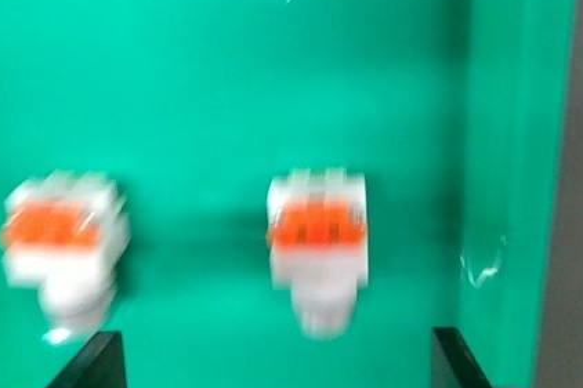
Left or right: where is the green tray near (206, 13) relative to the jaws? left
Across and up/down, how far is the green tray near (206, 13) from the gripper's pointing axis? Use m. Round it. 0.03 m left; 0.11 m up
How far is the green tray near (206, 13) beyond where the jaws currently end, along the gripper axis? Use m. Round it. roughly 0.04 m
